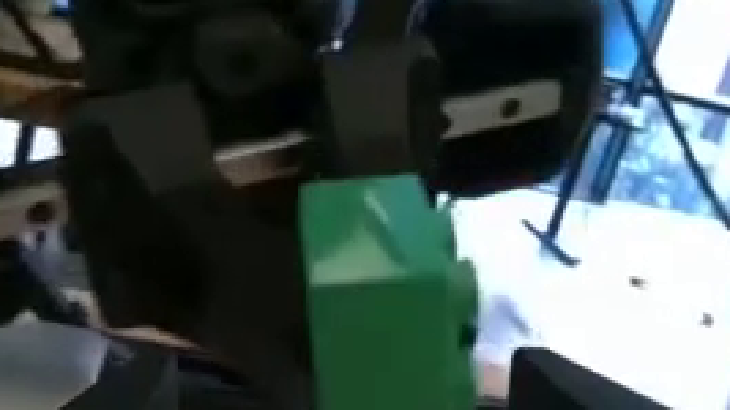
How far does the camera sit from the point at (392,80), in mm? 197
Could you estimate how far the point at (567,47) is from the camera, in mm? 227
Need the closer of the point at (430,271) and the point at (64,162) to the camera. point at (430,271)
Which is closer to where the photo was taken from, the point at (436,334) or the point at (523,225)? point at (436,334)
The point at (392,80) to the point at (430,271), how far, in mm? 86
